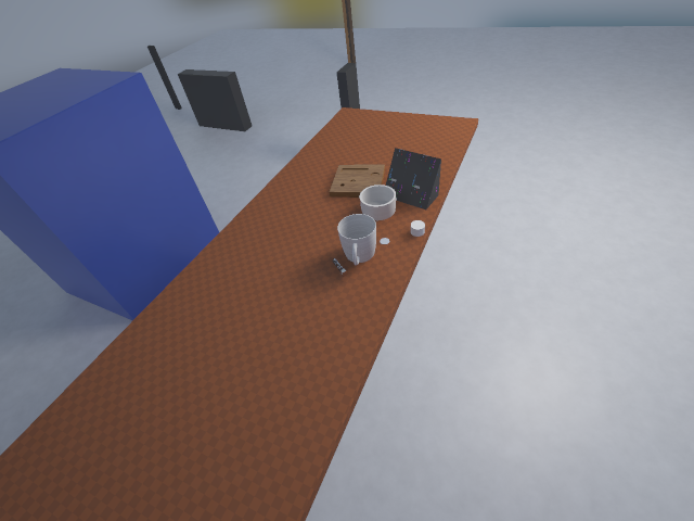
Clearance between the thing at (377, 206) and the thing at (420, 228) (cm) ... 7.0
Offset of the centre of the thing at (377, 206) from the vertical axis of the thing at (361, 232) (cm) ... 16.1
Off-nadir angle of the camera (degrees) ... 45
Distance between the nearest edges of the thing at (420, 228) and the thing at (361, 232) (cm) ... 9.5
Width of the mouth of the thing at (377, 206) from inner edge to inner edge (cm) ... 8.3
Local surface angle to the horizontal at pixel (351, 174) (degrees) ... 3
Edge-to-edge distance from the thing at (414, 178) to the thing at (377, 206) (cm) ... 1.3
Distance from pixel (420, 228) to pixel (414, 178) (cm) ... 15.9
